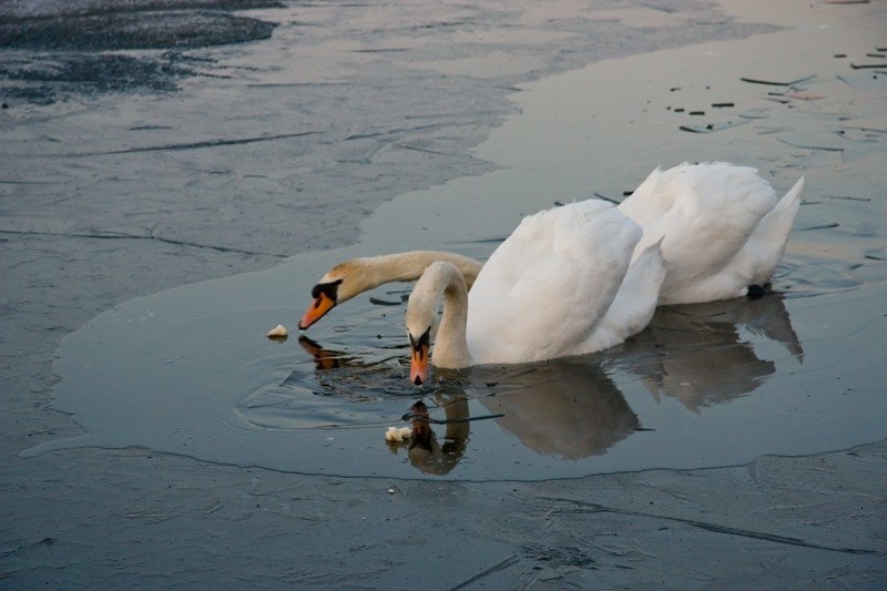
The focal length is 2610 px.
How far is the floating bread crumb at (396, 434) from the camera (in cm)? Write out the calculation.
Edge pixels: (384, 434), (412, 435)
Actual size: about 13.3 cm
Size in the image = sqrt((412 - 384)^2 + (435 - 434)^2) = 28 px
Distance from the camera = focal length * actual size / size in the image = 2610 * 13.3 / 28 = 1239.8 cm
